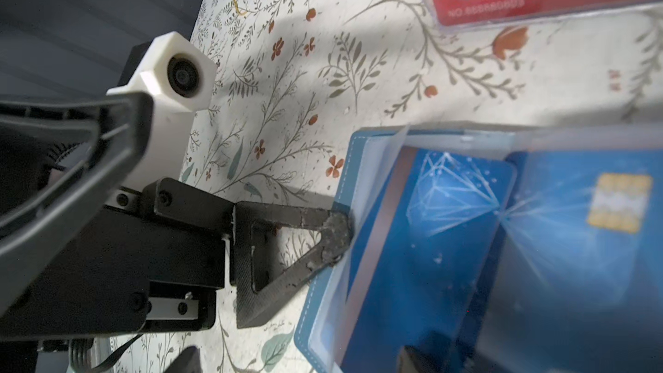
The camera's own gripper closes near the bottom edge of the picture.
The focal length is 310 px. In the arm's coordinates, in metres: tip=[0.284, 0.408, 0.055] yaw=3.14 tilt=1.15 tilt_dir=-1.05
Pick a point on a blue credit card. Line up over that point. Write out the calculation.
Blue credit card: pixel (442, 213)
Where the gripper would land: (359, 361)
Error right in the image ≈ 0.043 m
Error up in the image ≈ 0.039 m
Image right, in the arm's axes = (cos(yaw), sin(yaw)) = (cos(3.14), sin(3.14)) = (-1.000, 0.002)
Image up, in the arm's axes = (-sin(yaw), cos(yaw)) = (-0.002, -1.000)
Move = error right × image right + error up × image up = 0.043 × (-1.000, 0.002) + 0.039 × (-0.002, -1.000) = (-0.043, -0.039) m
Goal = tip + move = (0.284, 0.408) + (-0.043, -0.039) = (0.241, 0.369) m
Length of the move = √((-0.043)² + (-0.039)²) = 0.058 m
Lined up before moving (within 0.02 m)? 0.058 ≥ 0.02, so no
